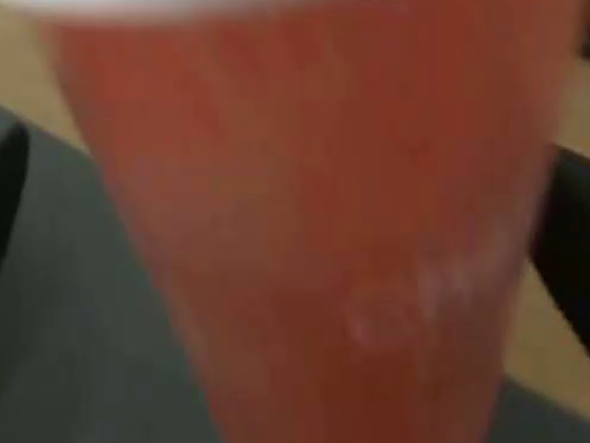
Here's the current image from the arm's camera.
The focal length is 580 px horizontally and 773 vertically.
I need the actual distance from the spot at pixel [62, 228] to the spot at pixel [83, 297], not the on-screen one. In cm, please. Format: JSON
Answer:
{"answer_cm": 3.8}
is the spot at pixel [83, 297] further away than 60 centimetres from cam
Format: JSON
Answer:
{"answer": false}
distance from camera to the spot at pixel [76, 261] (cm)? Format: JSON
Answer:
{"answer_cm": 25.9}
How far does the spot at pixel [12, 376] lie from the point of view of this shot (cm)? Format: JSON
Answer:
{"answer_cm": 22.8}
How much farther into the scene does the spot at pixel [62, 228] lie than the spot at pixel [56, 386] (cm)? Format: JSON
Answer:
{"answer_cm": 4.6}
What's the z-distance of the spot at pixel [128, 415] from the camera (cm)? Format: JSON
Answer:
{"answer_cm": 21.7}
In this picture, how far from the camera is the spot at pixel [147, 297] (cm)? Format: JSON
Answer:
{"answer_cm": 24.7}
